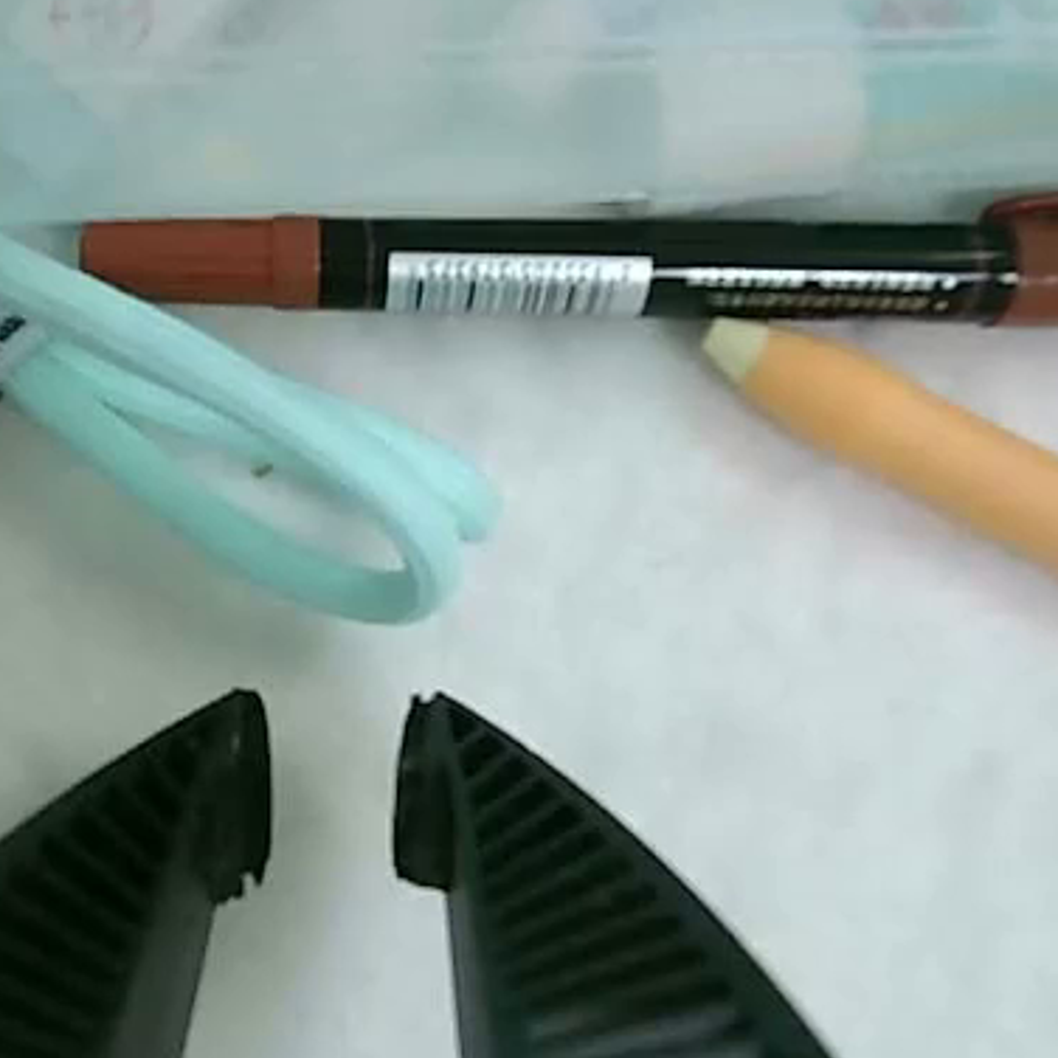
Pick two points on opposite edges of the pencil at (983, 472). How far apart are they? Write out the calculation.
Real size ≈ 1.3 cm
Edge pixels: (960, 519), (1005, 432)
Apparent size = √((1005 - 960)² + (519 - 432)²) = 98 px
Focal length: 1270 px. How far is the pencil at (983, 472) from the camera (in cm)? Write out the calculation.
Depth = focal length · real size / apparent size = 1270 · 1.3 / 98 = 16.8 cm
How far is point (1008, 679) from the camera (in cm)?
18.4
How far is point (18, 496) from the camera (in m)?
0.181
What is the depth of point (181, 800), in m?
0.125
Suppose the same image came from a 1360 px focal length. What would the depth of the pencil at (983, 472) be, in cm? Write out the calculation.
Depth = focal length · real size / apparent size = 1360 · 1.3 / 98 = 18.0 cm
